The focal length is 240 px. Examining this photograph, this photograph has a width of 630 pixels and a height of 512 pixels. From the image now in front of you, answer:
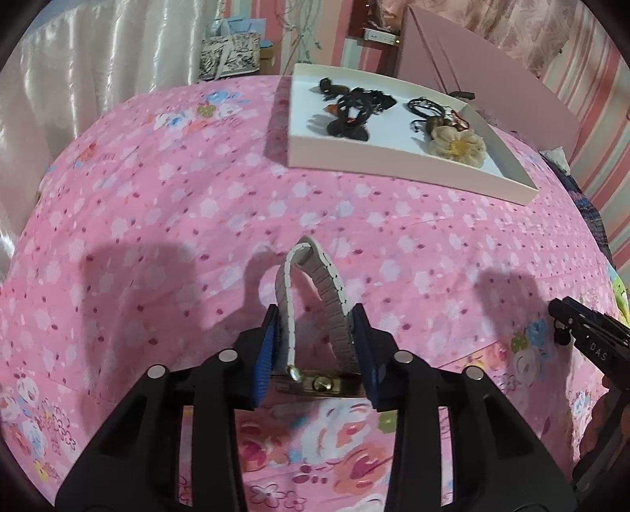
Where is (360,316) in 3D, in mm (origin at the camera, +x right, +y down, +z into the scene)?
(20, 28, 103)

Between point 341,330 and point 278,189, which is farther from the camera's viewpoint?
point 278,189

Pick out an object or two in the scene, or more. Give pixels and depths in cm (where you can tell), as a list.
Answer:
- watch (334,310): 11.7 cm
- shiny curtain (99,58)
- white tray (393,165): 20.2 cm

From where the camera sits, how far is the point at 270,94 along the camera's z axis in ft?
0.924

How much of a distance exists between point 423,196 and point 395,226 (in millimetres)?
55

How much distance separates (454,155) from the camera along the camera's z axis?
23.4cm

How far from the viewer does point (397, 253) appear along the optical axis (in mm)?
171

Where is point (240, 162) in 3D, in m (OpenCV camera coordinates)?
(-0.065, -0.078, 0.198)

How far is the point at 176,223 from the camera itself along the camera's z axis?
157 millimetres

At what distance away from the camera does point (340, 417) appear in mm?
109

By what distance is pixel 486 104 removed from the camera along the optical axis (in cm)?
92.4

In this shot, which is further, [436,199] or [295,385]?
[436,199]

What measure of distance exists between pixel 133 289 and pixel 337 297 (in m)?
0.130

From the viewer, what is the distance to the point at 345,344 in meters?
0.108

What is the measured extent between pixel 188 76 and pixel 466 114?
2.087ft

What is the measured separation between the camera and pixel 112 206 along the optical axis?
0.149 m

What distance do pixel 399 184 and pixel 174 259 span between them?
199mm

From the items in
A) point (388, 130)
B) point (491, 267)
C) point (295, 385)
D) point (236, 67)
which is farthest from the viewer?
point (236, 67)
